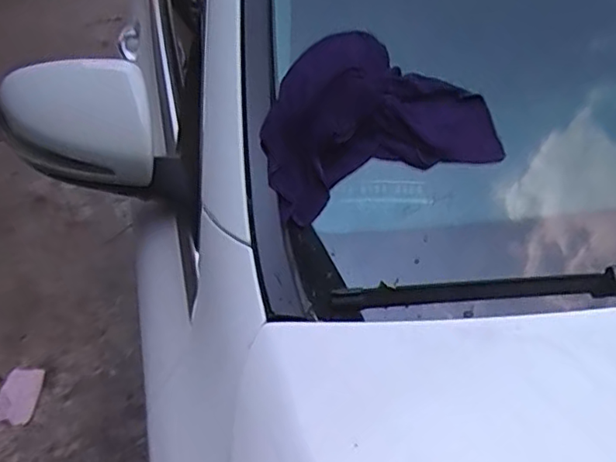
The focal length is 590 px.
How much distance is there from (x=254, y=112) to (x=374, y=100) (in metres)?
0.13

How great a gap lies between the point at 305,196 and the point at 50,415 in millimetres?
1444

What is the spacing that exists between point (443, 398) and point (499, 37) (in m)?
1.11

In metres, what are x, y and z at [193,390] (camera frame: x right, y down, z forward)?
(-0.109, 0.152, 0.563)

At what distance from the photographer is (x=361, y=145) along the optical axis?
0.62m

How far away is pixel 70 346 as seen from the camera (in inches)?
73.59

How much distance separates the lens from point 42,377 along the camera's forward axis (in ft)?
5.87

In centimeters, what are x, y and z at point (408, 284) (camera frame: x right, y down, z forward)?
(9.8, 5.2, 57.4)

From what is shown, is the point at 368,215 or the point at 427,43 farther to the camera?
the point at 427,43

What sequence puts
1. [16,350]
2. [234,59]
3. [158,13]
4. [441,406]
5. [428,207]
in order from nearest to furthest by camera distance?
[441,406], [428,207], [234,59], [158,13], [16,350]

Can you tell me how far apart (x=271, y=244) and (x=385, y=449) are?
232 mm

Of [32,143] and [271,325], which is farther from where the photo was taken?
[32,143]

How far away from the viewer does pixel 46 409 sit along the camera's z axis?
1.73 m

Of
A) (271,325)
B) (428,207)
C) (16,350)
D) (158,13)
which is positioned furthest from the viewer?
(16,350)

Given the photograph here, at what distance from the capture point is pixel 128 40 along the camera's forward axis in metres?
1.32

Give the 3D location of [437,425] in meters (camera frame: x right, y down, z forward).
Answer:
(0.094, 0.141, 0.427)

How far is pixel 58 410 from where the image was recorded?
1.72 meters

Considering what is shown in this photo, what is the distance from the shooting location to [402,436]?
1.400 ft

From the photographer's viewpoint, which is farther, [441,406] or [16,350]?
[16,350]

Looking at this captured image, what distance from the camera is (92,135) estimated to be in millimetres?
795

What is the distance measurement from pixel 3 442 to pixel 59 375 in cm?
23.3

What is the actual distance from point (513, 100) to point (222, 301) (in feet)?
3.67

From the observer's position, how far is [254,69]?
667 mm
